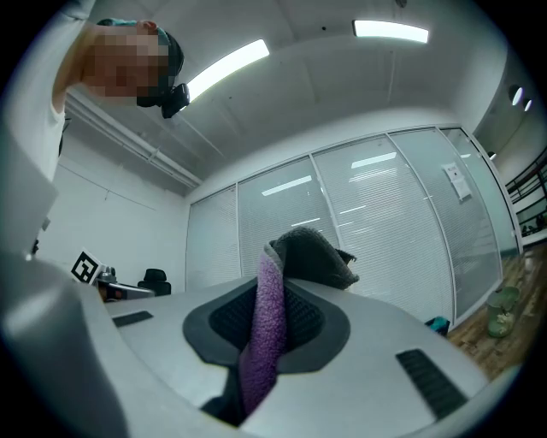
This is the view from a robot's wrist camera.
Point 167,245 sits deeper in the scene than point 277,293, by 153 cm.
The depth of point 261,96 is 164 cm.
Of the pair point 355,139 and point 173,228, the one farther out is point 173,228.
The segment joining point 173,228 and point 261,96 has a length of 261 cm.
When point 355,185 and point 215,127 are compared by camera distance, the farther is point 215,127.
The distance from point 277,293 to point 355,185 is 139 cm.
